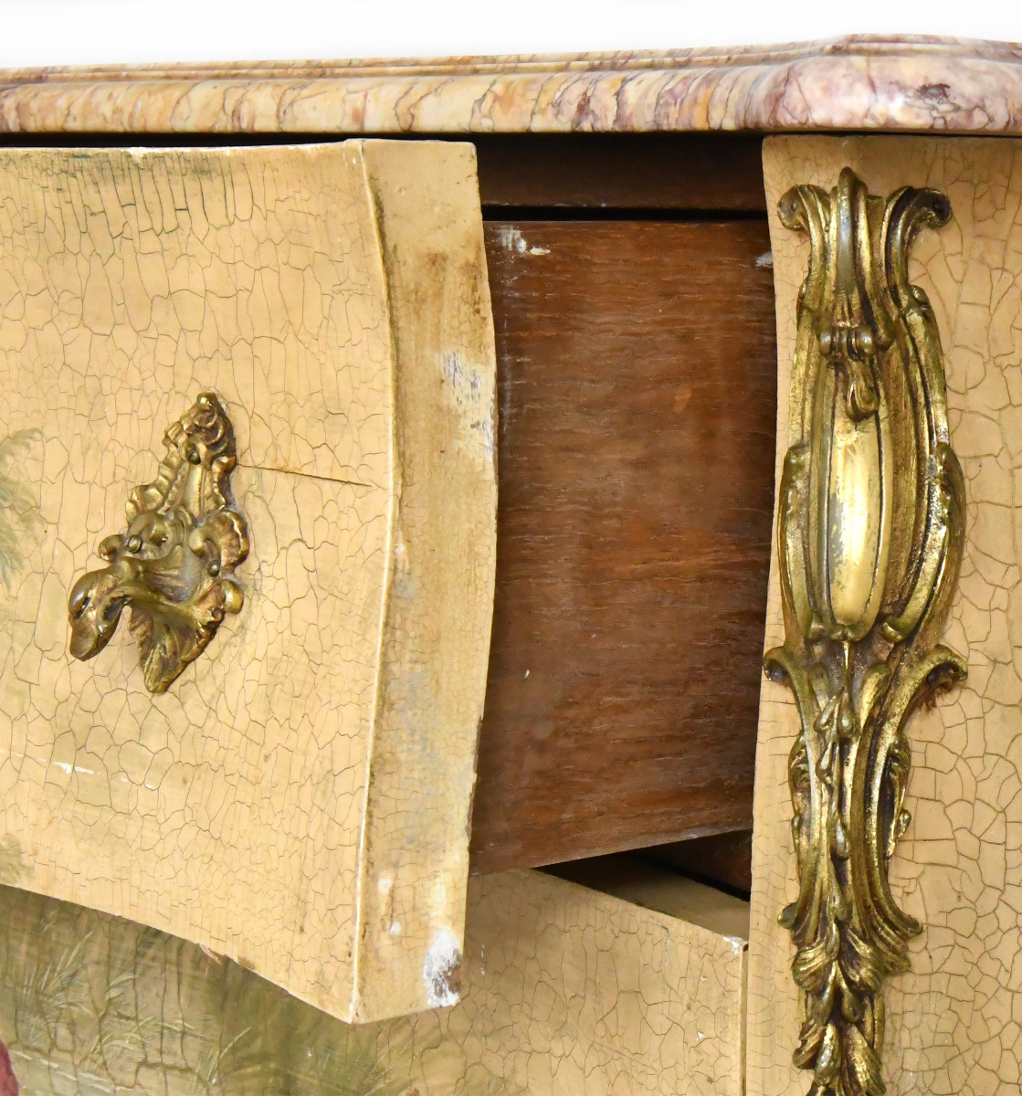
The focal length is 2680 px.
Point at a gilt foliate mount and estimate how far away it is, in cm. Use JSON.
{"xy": [171, 554], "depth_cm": 78.0}
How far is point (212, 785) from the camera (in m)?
0.77
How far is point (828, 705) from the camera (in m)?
0.75
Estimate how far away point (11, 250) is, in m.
0.84
